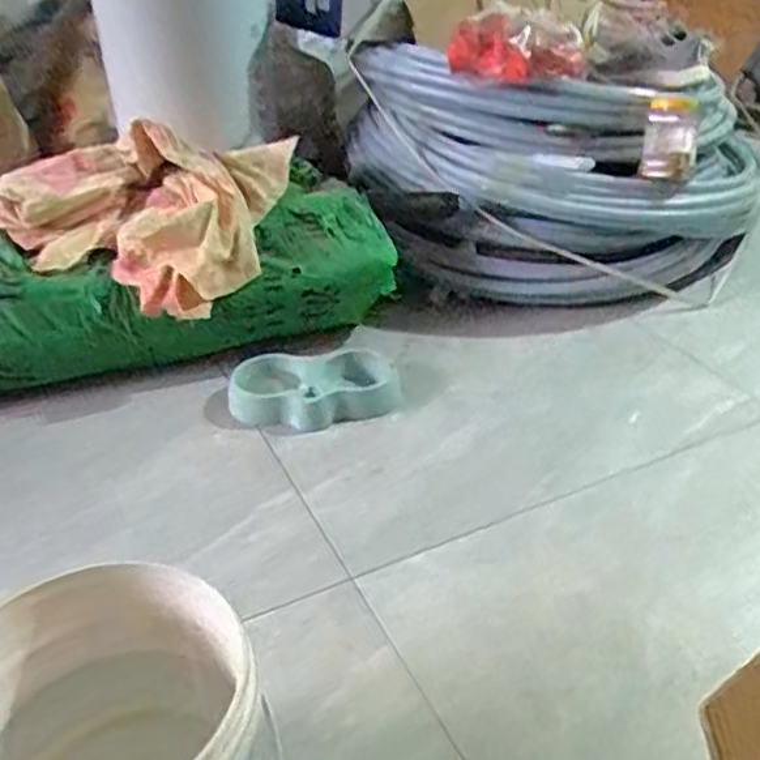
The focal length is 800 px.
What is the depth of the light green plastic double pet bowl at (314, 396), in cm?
140.0
